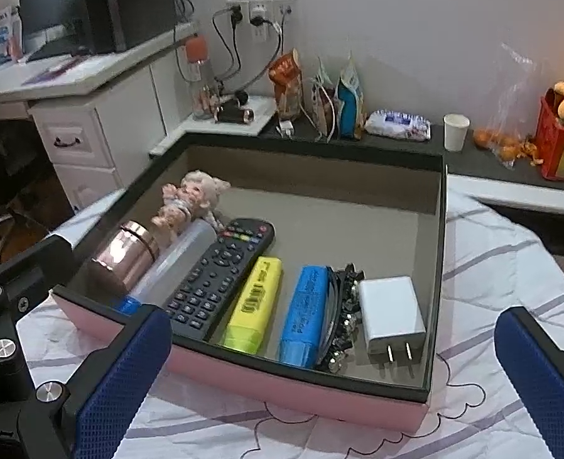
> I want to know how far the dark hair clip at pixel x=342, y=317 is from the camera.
264 mm
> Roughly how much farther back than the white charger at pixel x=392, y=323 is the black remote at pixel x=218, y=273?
63 mm
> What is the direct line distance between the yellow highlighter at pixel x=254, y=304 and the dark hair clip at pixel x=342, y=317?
64 mm
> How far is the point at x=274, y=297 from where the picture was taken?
303 mm
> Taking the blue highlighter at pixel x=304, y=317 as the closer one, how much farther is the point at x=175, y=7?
869 mm
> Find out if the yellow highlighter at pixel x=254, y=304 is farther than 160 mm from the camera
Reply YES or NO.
YES
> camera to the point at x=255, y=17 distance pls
1087 mm
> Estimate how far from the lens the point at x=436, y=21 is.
918 mm
